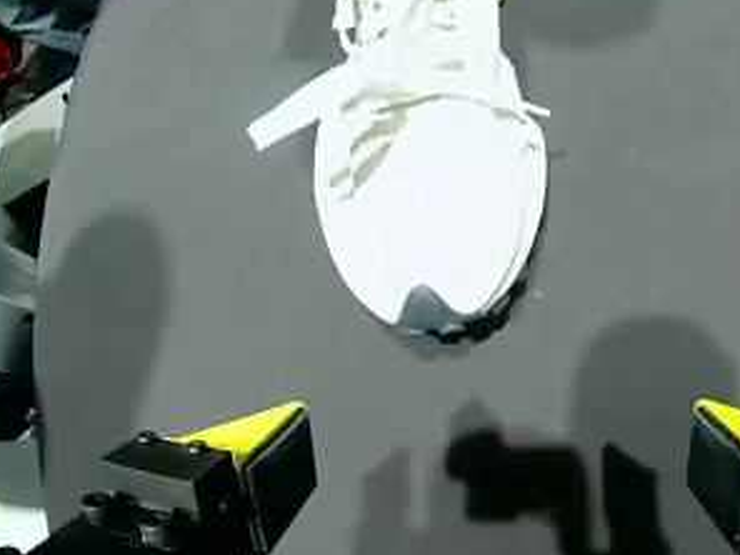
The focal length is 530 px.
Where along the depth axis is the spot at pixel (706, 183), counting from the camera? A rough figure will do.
22 cm.
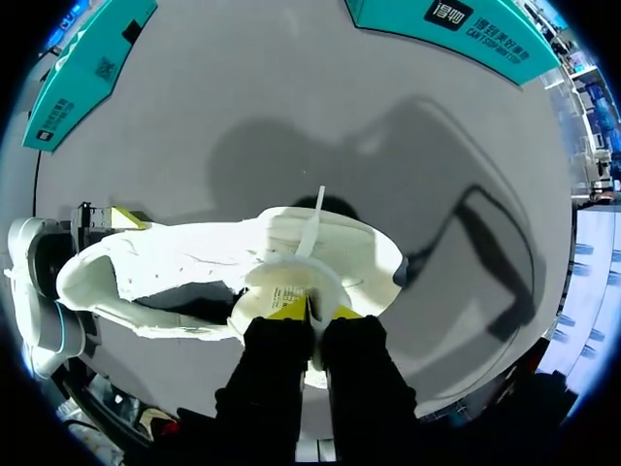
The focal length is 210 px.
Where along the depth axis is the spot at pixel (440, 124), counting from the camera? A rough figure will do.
18 cm.
